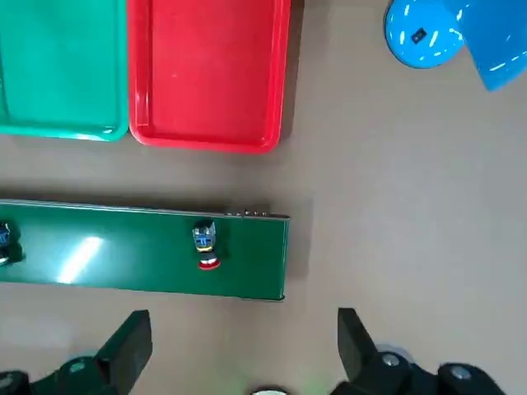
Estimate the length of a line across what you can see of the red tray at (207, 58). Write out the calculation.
True size ≈ 26.1 cm
Edge pixels: (129, 76), (284, 76)
Apparent size = 284 - 129 = 155 px
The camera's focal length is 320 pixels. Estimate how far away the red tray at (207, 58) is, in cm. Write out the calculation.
Depth = focal length · true size / apparent size = 320 · 26.1 / 155 = 53.9 cm
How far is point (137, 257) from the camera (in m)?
0.569
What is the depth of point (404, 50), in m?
0.537
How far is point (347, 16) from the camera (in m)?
0.536
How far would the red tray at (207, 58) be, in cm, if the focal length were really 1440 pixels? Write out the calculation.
Depth = focal length · true size / apparent size = 1440 · 26.1 / 155 = 242.5 cm
